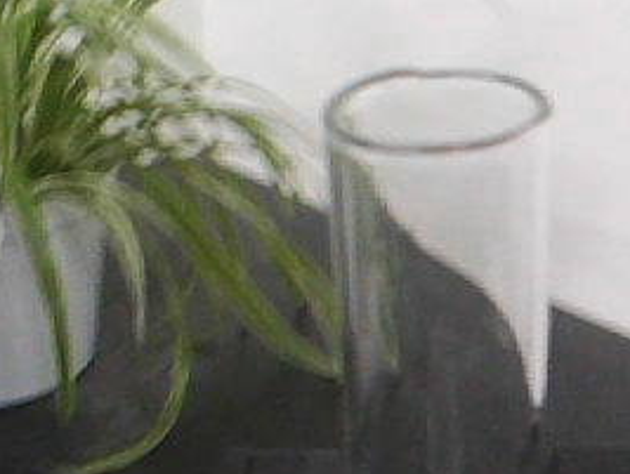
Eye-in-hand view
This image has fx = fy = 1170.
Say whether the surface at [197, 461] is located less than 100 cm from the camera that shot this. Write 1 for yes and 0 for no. 1
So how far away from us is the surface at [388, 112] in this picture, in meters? approx. 0.108 m
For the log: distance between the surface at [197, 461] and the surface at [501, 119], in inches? approx. 22.9 in
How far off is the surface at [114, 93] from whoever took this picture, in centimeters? approx. 70.6 cm
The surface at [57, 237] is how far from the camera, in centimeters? approx. 70.2 cm
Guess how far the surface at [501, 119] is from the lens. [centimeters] approx. 10.5 cm
